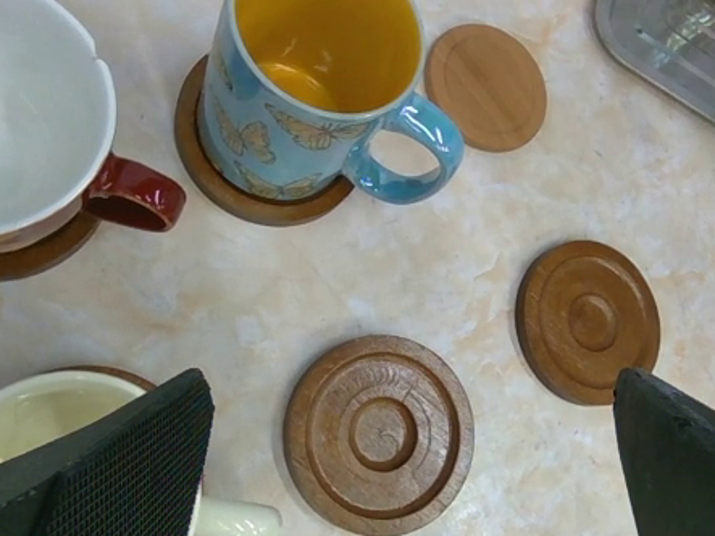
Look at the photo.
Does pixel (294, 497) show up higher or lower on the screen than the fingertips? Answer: lower
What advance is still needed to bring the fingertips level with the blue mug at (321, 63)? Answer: ~25.9 cm
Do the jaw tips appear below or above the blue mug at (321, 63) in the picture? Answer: below
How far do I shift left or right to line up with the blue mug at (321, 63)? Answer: left 4.9 cm
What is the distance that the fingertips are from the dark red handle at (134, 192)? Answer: ~18.9 cm
